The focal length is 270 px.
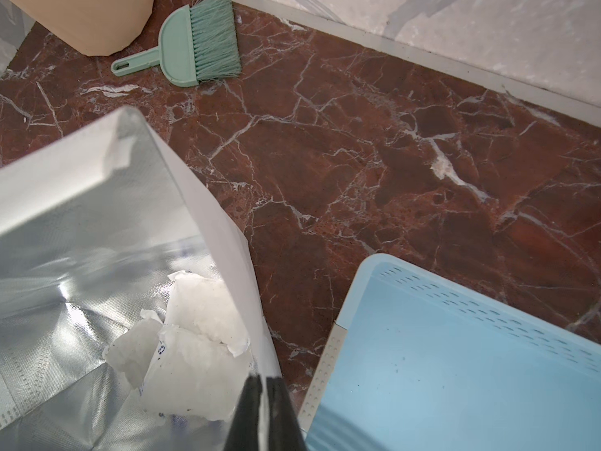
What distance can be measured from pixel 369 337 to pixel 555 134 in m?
0.28

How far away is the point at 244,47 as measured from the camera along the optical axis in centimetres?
38.1

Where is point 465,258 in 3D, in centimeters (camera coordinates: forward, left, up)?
(31.6, -17.0, -3.3)

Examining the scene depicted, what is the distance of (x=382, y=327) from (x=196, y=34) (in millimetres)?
431

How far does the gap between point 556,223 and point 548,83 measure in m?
0.16

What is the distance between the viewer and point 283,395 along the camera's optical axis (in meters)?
0.08

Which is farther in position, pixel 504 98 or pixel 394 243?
pixel 504 98

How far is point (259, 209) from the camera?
336 mm

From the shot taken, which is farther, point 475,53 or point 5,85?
point 5,85

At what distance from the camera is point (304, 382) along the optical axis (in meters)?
0.30

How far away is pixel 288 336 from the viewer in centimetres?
30.7

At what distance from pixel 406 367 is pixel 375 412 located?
52 millimetres

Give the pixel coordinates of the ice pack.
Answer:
(194, 357)

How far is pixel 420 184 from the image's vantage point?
33.3cm

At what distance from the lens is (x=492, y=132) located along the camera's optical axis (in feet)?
1.12

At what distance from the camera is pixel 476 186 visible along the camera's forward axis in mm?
330

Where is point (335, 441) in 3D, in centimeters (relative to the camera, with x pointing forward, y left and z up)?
(28.5, -3.4, -20.6)

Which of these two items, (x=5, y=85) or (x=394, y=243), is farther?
(x=5, y=85)
